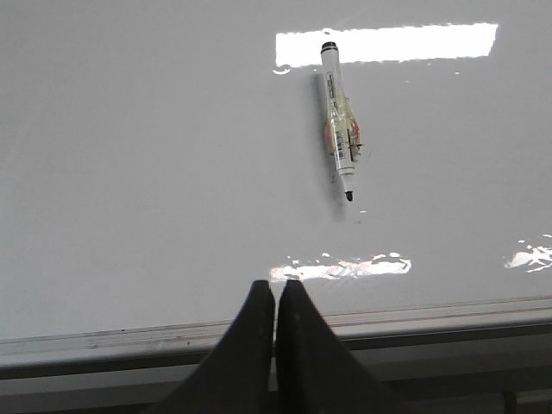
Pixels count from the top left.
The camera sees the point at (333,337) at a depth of 8 cm.
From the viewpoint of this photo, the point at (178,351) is 31 cm away.
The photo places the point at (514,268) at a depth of 35 cm.
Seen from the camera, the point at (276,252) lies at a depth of 34 cm.
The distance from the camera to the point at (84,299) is 32 cm.
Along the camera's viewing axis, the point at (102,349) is 31 cm out.
